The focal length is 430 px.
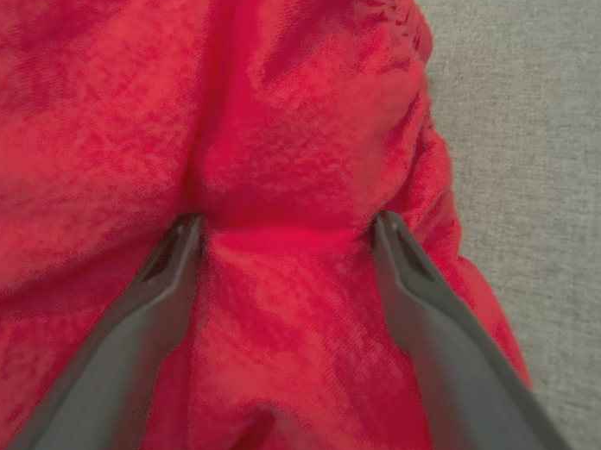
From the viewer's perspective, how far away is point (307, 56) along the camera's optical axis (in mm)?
103

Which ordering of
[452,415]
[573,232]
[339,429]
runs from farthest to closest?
[573,232] > [339,429] > [452,415]

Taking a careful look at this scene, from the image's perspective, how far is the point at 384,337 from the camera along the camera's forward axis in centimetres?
10.0

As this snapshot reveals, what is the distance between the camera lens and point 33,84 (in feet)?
0.306

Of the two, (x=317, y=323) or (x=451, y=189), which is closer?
(x=317, y=323)

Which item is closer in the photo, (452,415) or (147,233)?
(452,415)

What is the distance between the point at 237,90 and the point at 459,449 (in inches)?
3.28

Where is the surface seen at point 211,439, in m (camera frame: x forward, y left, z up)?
(0.094, 0.019, -0.046)

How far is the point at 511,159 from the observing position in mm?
136

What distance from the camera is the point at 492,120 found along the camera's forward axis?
14.7cm

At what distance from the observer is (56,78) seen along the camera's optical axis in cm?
9.4

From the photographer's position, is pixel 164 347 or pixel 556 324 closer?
pixel 164 347

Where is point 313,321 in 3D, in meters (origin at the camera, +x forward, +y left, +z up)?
(0.097, -0.003, -0.021)

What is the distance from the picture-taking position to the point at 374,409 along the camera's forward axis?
0.306ft

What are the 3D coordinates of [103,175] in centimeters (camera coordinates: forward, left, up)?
(9.2, 4.5, 1.1)

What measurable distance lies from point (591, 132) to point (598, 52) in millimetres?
42

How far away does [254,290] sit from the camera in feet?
0.324

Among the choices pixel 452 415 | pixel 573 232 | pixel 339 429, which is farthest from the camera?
pixel 573 232

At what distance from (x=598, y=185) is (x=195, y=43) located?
0.119 m

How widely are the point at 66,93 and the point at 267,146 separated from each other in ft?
0.163

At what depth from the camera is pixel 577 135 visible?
137 mm

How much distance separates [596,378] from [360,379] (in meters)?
0.055

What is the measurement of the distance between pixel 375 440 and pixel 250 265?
0.045 meters
